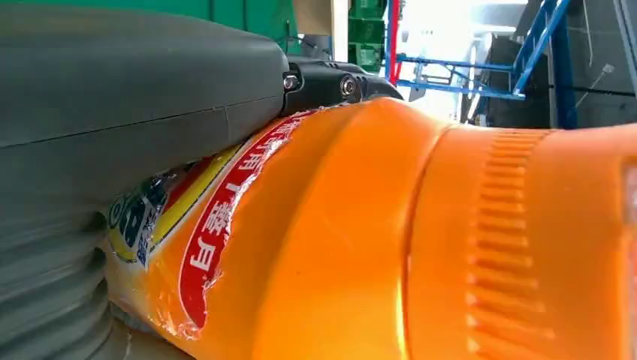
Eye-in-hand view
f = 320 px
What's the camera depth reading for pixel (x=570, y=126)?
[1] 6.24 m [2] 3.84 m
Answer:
[2]
